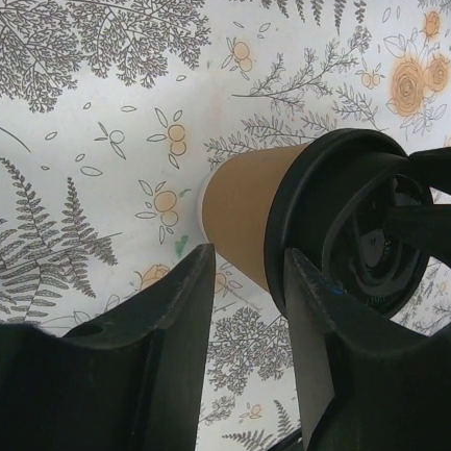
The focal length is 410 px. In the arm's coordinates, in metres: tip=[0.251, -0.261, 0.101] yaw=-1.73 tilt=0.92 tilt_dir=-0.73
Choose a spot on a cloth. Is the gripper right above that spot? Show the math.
Cloth: pixel (96, 79)
Going straight down, the gripper lands at: (156, 223)
Gap right in the image ≈ -0.029 m
Gap up in the image ≈ 0.071 m
Image right, in the arm's axes = (cos(yaw), sin(yaw)) = (cos(-1.73), sin(-1.73)) = (-0.159, -0.987)
Image up, in the arm's axes = (-sin(yaw), cos(yaw)) = (0.987, -0.159)
Move = gap right × image right + gap up × image up = -0.029 × (-0.159, -0.987) + 0.071 × (0.987, -0.159) = (0.075, 0.017) m
Target = tip + move = (0.251, -0.261) + (0.075, 0.017) = (0.326, -0.244) m
Length of the move = √(0.075² + 0.017²) = 0.077 m
Lined up (within 0.02 m)? 0.077 ≥ 0.02, so no
